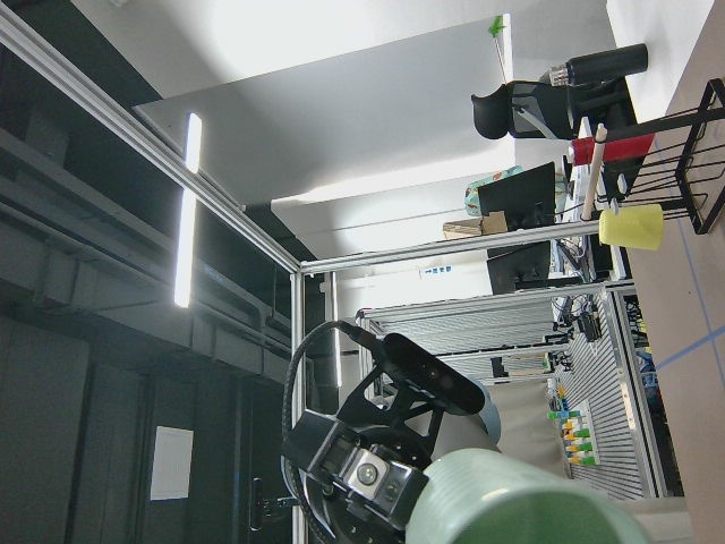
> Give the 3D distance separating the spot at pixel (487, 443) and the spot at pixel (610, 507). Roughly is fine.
11 inches
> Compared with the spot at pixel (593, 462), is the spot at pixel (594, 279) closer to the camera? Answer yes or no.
yes
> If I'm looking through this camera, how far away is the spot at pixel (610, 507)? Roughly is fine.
6 inches
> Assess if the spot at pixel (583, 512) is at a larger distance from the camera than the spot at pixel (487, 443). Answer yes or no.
no
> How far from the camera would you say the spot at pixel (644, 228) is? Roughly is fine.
33 inches
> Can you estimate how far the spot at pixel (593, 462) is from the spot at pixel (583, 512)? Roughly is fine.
106 inches
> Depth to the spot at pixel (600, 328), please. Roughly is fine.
80 inches
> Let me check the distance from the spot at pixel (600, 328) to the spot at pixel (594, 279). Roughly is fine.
9 inches
